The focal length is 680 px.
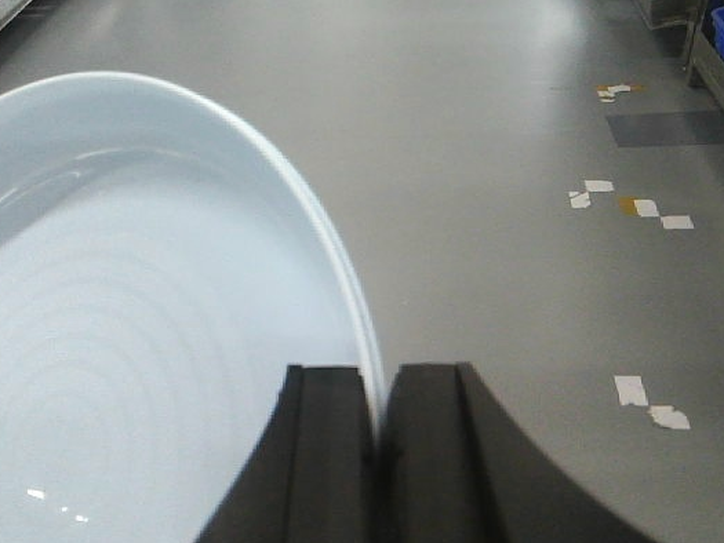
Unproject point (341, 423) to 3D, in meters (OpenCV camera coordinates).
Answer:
(-0.003, 0.021, 0.096)

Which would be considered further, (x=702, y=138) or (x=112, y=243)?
(x=702, y=138)

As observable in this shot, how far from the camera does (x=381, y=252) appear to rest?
5.471ft

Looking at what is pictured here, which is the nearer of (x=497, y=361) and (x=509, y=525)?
(x=509, y=525)

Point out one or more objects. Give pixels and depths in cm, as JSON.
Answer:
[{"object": "pale blue-white plate", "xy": [113, 360], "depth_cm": 19.5}]

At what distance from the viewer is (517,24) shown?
2.59 m

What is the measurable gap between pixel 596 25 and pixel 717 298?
56.92 inches

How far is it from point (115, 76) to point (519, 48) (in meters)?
2.47

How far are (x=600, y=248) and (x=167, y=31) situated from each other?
2.07 metres

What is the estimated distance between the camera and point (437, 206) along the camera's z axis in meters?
1.78

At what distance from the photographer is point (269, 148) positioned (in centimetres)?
14.5

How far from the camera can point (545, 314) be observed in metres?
1.47

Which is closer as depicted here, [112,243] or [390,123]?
[112,243]

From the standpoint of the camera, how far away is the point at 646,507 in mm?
1150

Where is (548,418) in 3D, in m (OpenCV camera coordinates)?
(0.346, 0.272, 1.287)

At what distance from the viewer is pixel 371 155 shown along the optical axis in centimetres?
198.9

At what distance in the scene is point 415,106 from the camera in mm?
2179

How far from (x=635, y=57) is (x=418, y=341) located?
146.8cm
